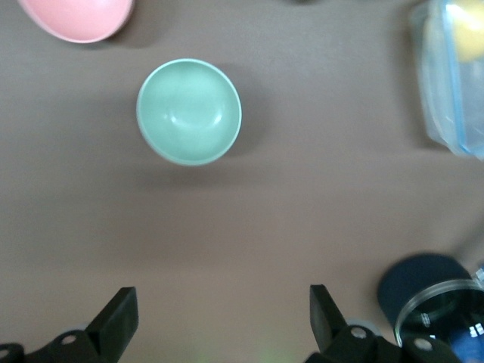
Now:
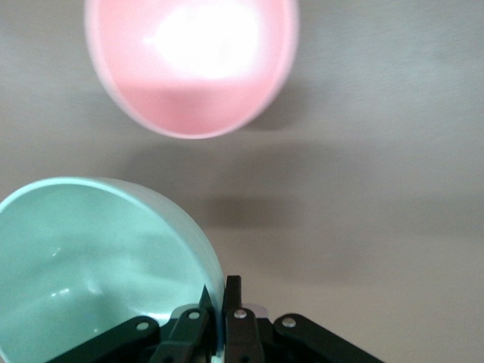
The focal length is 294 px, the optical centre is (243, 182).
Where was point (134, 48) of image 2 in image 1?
out of view
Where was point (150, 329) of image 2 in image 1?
on the gripper
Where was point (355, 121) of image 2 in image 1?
[189, 41]
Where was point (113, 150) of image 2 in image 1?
[33, 61]
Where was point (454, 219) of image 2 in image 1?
[254, 104]
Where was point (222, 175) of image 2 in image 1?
[112, 79]
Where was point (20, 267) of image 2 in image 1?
out of view
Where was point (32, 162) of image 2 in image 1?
out of view
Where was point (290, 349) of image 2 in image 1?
on the gripper
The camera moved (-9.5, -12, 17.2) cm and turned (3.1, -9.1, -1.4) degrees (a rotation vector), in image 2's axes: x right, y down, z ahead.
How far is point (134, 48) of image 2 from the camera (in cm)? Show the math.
Same point in image 1: out of view, so can't triangulate
Depth by eye ≈ 23.2 cm
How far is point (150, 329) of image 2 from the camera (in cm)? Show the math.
Same point in image 1: it moves with the camera, so can't triangulate
Depth by eye ≈ 10.7 cm
